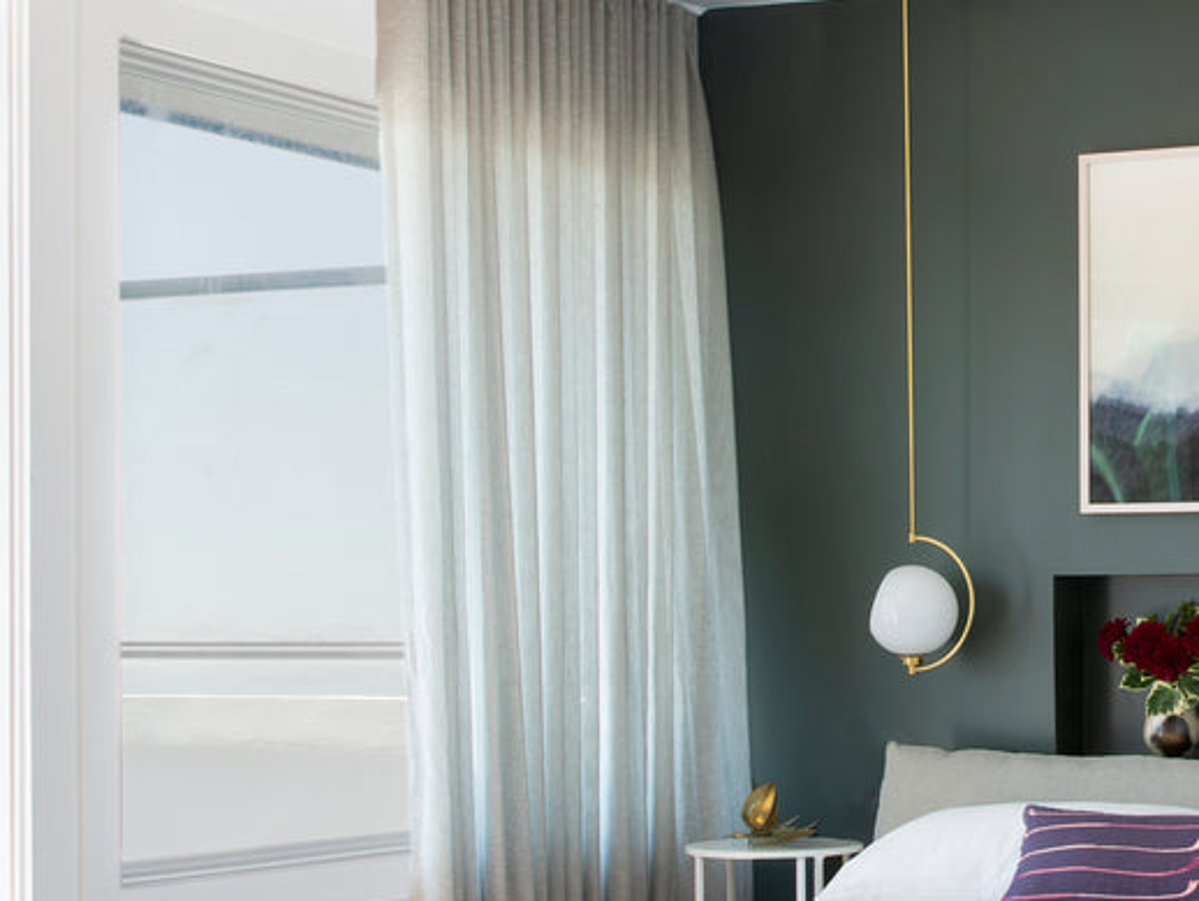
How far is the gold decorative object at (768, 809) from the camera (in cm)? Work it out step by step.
Edge pixels: (743, 824), (816, 824)
Physical size ≈ 16.4 cm
Apparent size = 816 − 743 = 73 px
Focal length ≈ 2440 px
Depth = focal length × physical size ÷ apparent size = 2440 × 16.4 ÷ 73 = 548.2 cm
